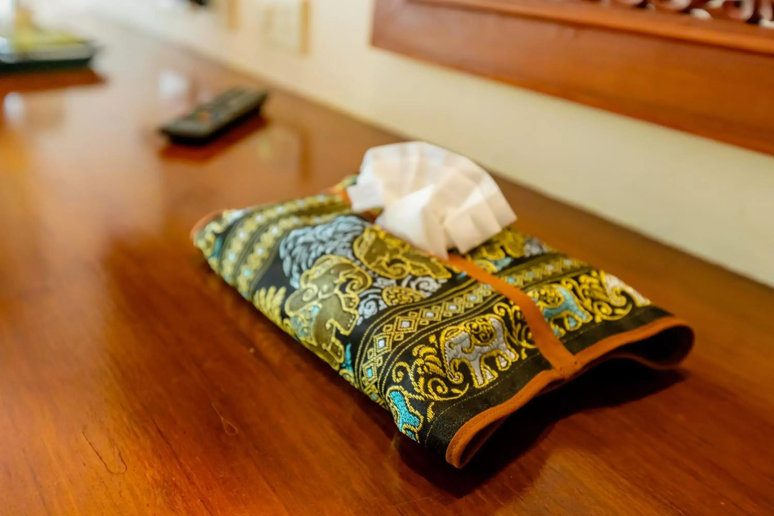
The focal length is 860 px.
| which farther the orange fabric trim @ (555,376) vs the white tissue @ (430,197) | the white tissue |
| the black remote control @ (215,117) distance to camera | 66 centimeters |
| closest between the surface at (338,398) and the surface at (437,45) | the surface at (338,398) |
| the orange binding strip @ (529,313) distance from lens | 39 centimeters |
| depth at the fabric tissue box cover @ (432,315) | 37 centimeters |
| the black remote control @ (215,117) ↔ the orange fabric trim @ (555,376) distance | 39 centimeters |
